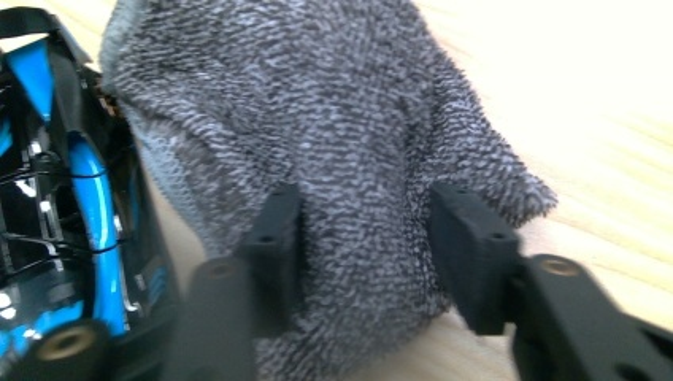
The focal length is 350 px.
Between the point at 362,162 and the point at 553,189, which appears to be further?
the point at 553,189

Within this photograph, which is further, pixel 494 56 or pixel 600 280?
pixel 494 56

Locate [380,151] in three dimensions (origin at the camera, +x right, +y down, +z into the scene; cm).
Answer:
(1.2, -1.0, 9.4)

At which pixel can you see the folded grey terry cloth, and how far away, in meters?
(334, 119), 0.092 meters

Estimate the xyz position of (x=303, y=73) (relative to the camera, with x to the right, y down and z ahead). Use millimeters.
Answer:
(-9, -32, 94)

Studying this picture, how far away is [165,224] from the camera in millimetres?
122

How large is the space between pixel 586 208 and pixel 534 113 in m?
0.04

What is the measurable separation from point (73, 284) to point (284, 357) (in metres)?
0.06

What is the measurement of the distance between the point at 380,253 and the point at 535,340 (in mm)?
37

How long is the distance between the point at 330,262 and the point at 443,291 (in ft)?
0.10

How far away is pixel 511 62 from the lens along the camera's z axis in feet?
0.44

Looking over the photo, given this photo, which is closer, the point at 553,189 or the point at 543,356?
the point at 543,356

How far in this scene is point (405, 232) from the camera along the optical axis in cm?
9.4

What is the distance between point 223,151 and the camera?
9.1 centimetres

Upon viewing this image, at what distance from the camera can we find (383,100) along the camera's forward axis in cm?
9.7

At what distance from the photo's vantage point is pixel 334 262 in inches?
3.39

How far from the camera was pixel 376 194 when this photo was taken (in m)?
0.09

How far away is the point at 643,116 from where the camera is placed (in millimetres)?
126
